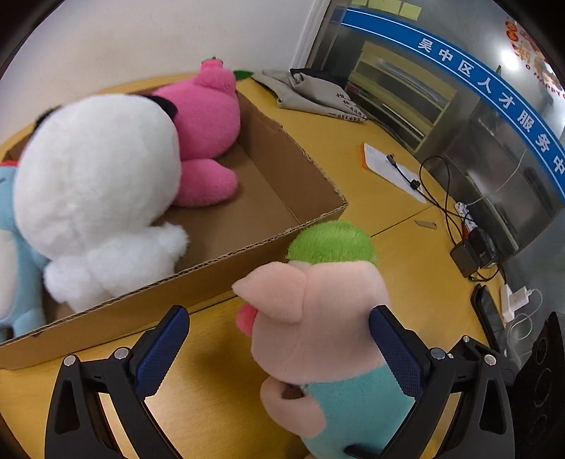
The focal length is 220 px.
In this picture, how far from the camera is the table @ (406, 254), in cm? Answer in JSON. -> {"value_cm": 29.8}
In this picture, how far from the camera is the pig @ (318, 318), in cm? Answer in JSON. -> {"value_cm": 10.8}
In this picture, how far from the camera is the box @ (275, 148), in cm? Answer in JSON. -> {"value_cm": 25.2}
